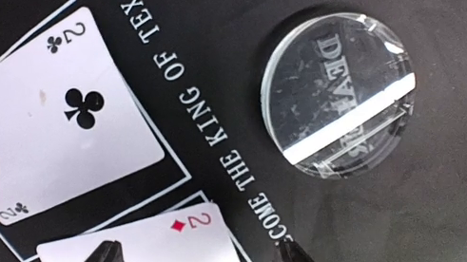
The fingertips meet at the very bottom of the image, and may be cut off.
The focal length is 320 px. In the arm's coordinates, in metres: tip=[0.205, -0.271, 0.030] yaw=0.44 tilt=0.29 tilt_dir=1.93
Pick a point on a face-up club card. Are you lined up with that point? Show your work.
Face-up club card: pixel (47, 127)
Going straight down, the gripper lands at: (197, 218)
Gap right in the image: about -0.056 m
Gap up in the image: about 0.036 m
Image right, in the arm's axes = (cos(yaw), sin(yaw)) = (cos(0.44), sin(0.44)) = (0.905, 0.426)
Image up, in the arm's axes = (-sin(yaw), cos(yaw)) = (-0.426, 0.905)
Move = gap right * image right + gap up * image up = -0.056 * (0.905, 0.426) + 0.036 * (-0.426, 0.905) = (-0.066, 0.009) m
Target = tip + move = (0.205, -0.271) + (-0.066, 0.009) = (0.139, -0.262) m
Length of the move = sqrt((-0.066)^2 + 0.009^2) = 0.067 m
Lined up (within 0.02 m)? 0.067 >= 0.02, so no
